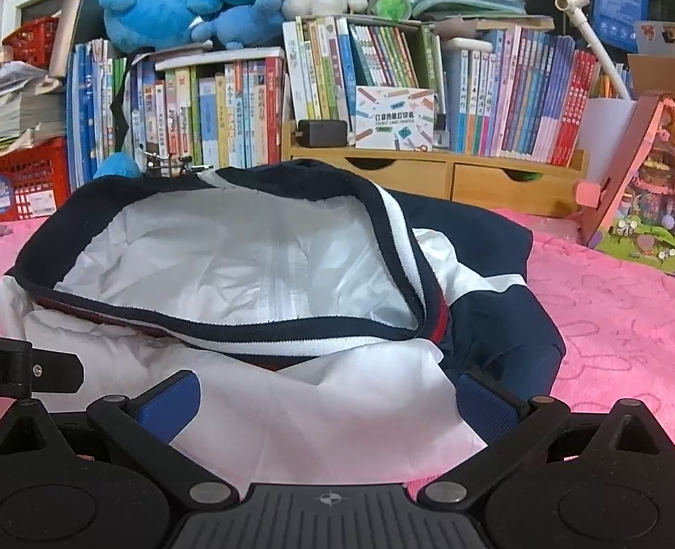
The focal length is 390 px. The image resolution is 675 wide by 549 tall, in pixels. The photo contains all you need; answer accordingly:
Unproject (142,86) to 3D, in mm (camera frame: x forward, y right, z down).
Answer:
(538, -305, -297)

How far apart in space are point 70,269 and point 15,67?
0.46m

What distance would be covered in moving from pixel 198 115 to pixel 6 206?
1.319 ft

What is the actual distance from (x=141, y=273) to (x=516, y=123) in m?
0.59

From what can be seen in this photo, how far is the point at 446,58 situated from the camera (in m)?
0.56

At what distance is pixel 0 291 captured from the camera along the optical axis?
0.21 meters

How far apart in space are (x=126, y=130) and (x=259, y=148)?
220 mm

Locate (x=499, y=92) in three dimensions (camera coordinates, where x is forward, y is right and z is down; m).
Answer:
(0.558, 0.255, -0.285)

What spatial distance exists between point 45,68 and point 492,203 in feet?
2.55

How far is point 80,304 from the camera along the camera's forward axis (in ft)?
0.69

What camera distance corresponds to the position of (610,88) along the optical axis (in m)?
0.50

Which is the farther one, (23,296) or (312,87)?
(312,87)

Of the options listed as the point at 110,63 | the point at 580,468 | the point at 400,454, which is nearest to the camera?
the point at 580,468

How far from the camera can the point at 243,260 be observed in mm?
317

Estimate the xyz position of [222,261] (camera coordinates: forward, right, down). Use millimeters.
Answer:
(314, -91, -10)

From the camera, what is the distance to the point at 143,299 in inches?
10.62

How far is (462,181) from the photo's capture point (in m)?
0.59

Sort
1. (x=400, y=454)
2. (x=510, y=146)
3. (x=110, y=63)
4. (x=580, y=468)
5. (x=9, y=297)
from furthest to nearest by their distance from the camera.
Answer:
(x=510, y=146) > (x=110, y=63) > (x=9, y=297) > (x=400, y=454) > (x=580, y=468)

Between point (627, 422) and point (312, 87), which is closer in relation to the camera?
point (627, 422)

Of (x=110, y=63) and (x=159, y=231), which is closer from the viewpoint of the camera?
(x=159, y=231)

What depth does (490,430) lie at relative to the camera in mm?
101

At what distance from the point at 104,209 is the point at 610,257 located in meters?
0.58

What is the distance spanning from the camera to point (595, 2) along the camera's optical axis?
17.96 inches
